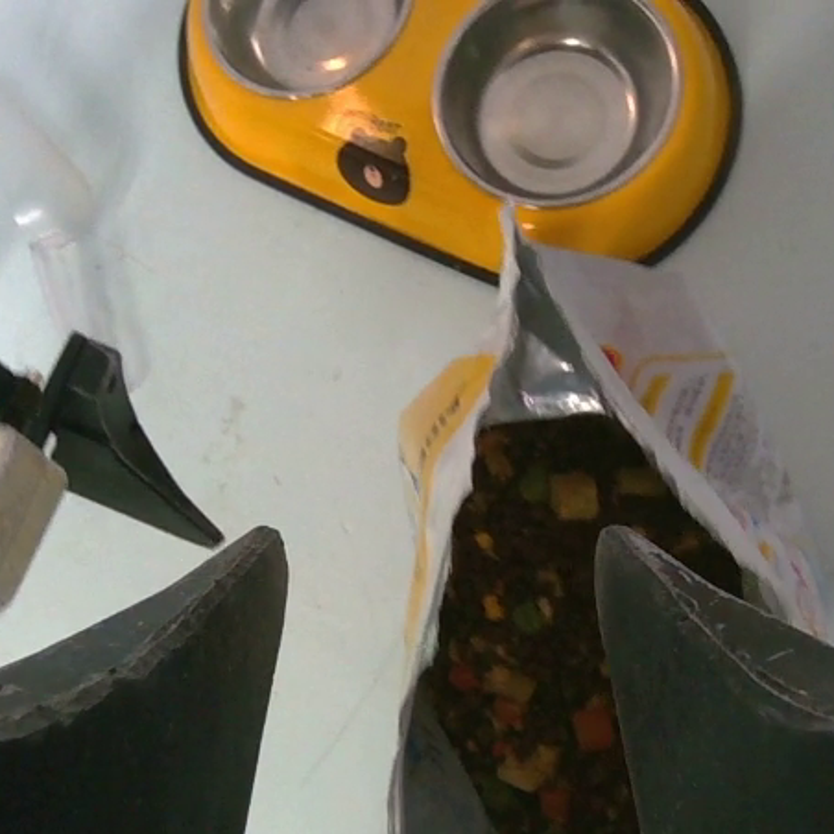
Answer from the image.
Input: From the wrist camera view, how far is the yellow double bowl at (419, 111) from the fingertips?
A) 110 millimetres
B) 380 millimetres
C) 204 millimetres
Output: B) 380 millimetres
